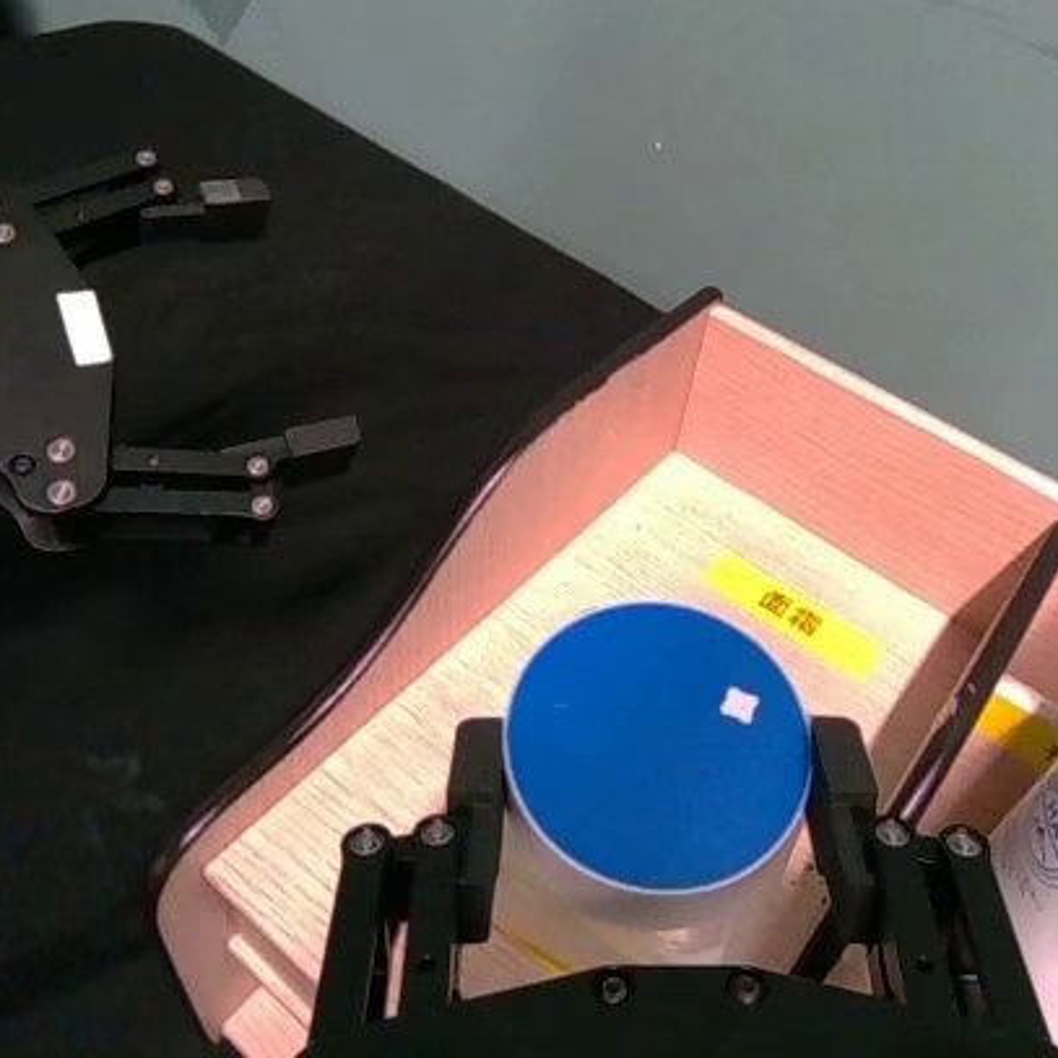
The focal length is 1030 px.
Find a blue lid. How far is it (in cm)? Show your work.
Position in the image: (658, 760)
Edges: (505, 747), (807, 747)
Apparent size = 807 - 505 = 302 px
Actual size ≈ 4.7 cm
Distance from the camera = focal length × actual size / apparent size = 1030 × 4.7 / 302 = 16.0 cm
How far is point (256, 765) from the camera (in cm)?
20.7
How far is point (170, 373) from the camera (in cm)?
43.1
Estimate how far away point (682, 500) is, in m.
0.299
